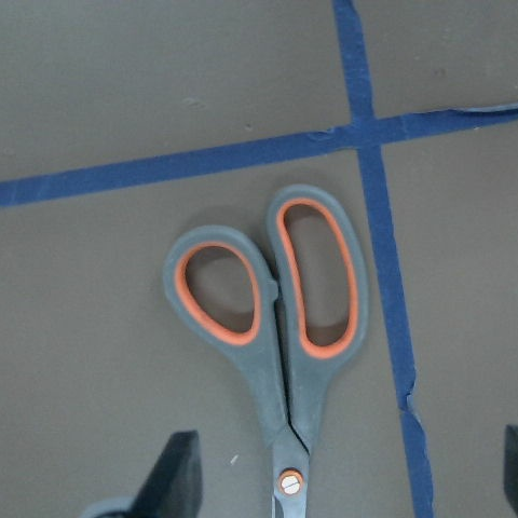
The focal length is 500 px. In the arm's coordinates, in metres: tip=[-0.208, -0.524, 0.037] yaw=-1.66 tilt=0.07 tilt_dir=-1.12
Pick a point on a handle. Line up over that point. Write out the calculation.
Handle: at (313, 366)
Where the gripper would land: (334, 389)
Error right in the picture ≈ -0.009 m
Error up in the picture ≈ 0.011 m
Picture right, in the arm's axes = (cos(yaw), sin(yaw)) = (cos(-1.66), sin(-1.66)) = (-0.089, -0.996)
Picture up, in the arm's axes = (-sin(yaw), cos(yaw)) = (0.996, -0.089)
Move = error right × picture right + error up × picture up = -0.009 × (-0.089, -0.996) + 0.011 × (0.996, -0.089) = (0.012, 0.008) m
Target = tip + move = (-0.208, -0.524) + (0.012, 0.008) = (-0.196, -0.516) m
Length of the move = √(0.012² + 0.008²) = 0.014 m
Already lined up (within 0.02 m)? 0.014 < 0.02, so yes
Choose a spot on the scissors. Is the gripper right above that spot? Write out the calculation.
Scissors: at (289, 377)
Where the gripper would land: (334, 389)
Error right in the picture ≈ -0.019 m
Error up in the picture ≈ 0.006 m
Picture right, in the arm's axes = (cos(yaw), sin(yaw)) = (cos(-1.66), sin(-1.66)) = (-0.089, -0.996)
Picture up, in the arm's axes = (-sin(yaw), cos(yaw)) = (0.996, -0.089)
Move = error right × picture right + error up × picture up = -0.019 × (-0.089, -0.996) + 0.006 × (0.996, -0.089) = (0.008, 0.018) m
Target = tip + move = (-0.208, -0.524) + (0.008, 0.018) = (-0.200, -0.506) m
Length of the move = √(0.008² + 0.018²) = 0.01970 m
Lined up (within 0.02 m)? 0.01970 < 0.02, so yes
